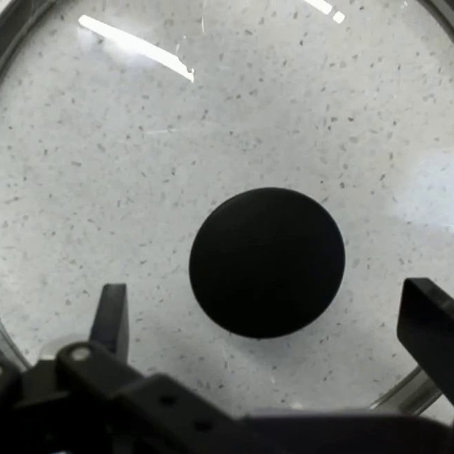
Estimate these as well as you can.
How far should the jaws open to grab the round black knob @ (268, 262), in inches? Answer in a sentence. Edge to edge, the round black knob @ (268, 262) spans 2.3 inches.
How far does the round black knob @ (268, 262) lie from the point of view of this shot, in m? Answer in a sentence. Along the camera's viewing axis, the round black knob @ (268, 262) is 0.185 meters out.
